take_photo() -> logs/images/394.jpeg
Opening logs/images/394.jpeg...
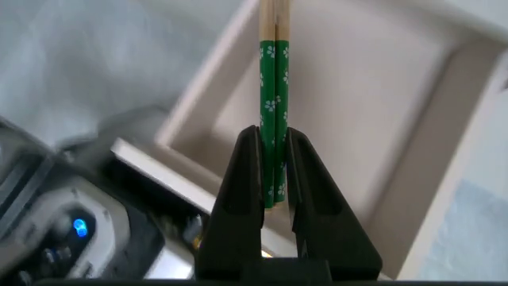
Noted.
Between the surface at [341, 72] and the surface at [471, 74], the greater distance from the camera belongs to the surface at [341, 72].
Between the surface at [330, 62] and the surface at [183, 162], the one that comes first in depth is the surface at [183, 162].
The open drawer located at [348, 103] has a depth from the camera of 47.9 centimetres.
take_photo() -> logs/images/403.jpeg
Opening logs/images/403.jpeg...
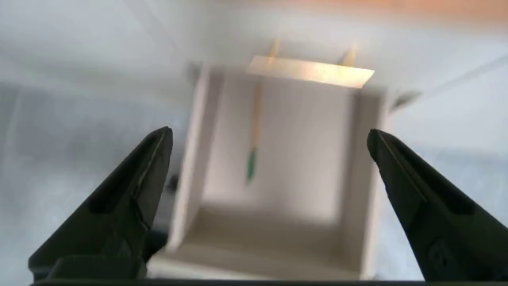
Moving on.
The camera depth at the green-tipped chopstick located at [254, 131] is 57.6 centimetres.
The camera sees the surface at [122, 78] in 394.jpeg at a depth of 89.0 centimetres.
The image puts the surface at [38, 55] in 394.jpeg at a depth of 92.7 centimetres.
